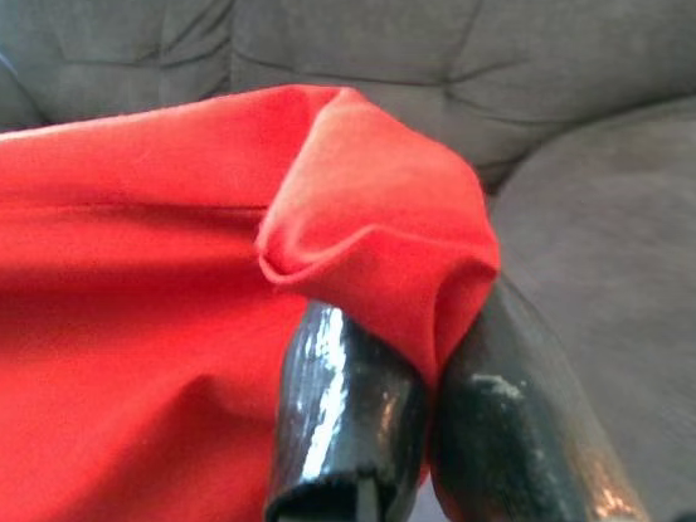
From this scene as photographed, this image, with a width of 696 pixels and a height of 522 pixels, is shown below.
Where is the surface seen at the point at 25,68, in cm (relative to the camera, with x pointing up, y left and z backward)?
(38.7, 64.7, -100.8)

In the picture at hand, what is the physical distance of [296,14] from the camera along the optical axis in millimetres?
741

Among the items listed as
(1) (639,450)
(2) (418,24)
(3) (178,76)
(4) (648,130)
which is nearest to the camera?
(1) (639,450)

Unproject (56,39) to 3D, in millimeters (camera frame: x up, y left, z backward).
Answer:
(421, 555, -954)

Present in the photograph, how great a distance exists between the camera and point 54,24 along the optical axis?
944 millimetres

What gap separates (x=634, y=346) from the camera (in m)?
0.32

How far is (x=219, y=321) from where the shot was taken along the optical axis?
0.321ft

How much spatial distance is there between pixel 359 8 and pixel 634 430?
2.027 ft

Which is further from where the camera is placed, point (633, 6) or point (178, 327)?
point (633, 6)

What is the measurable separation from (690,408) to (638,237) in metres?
0.16

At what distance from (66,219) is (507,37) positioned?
2.075ft

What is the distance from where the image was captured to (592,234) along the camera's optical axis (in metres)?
0.42

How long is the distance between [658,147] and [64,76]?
100.4 centimetres

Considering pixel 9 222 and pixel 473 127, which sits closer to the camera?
pixel 9 222

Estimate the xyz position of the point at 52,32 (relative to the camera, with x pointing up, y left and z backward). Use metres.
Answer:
(0.435, 0.561, -0.953)

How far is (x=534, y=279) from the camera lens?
41.2cm

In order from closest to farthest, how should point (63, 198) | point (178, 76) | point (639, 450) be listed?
point (63, 198)
point (639, 450)
point (178, 76)

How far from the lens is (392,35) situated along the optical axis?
0.68 m

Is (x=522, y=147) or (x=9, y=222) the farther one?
(x=522, y=147)

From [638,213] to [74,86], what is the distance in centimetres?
98.4

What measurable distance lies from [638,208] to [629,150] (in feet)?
0.39

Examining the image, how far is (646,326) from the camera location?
33.1cm

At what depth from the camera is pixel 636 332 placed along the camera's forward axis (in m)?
0.33
